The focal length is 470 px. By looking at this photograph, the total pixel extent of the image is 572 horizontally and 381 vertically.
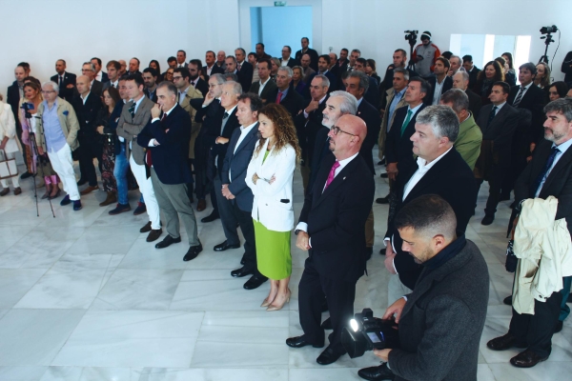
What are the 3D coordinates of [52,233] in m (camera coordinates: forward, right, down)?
(5.36, -2.63, 0.49)

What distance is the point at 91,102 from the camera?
6.01 meters

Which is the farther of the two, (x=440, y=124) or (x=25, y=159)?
(x=25, y=159)

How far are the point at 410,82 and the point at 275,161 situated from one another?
171cm

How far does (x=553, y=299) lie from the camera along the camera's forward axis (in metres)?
2.96

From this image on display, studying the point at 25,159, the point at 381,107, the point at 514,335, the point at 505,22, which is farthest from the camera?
the point at 505,22

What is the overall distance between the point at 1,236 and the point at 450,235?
521 cm

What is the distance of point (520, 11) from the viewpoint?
10.1 m

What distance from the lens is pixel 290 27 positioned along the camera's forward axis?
12.5 meters

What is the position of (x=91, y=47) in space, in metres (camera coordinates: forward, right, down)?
(10.41, -4.28, -3.15)

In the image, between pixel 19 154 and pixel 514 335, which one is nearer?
pixel 514 335

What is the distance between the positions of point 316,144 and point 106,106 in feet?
11.4

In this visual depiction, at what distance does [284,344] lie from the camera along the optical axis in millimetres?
3342

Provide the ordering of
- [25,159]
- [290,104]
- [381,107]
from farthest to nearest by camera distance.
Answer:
1. [381,107]
2. [25,159]
3. [290,104]

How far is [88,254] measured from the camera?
4.82m

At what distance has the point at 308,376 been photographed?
3014 mm

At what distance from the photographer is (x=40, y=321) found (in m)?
3.72

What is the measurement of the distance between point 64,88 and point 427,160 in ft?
25.7

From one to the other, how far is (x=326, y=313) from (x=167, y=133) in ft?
7.03

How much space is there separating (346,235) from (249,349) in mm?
1164

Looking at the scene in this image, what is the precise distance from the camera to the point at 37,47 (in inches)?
390

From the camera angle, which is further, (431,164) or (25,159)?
(25,159)

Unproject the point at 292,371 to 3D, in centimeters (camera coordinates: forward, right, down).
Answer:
(307, 4, 117)
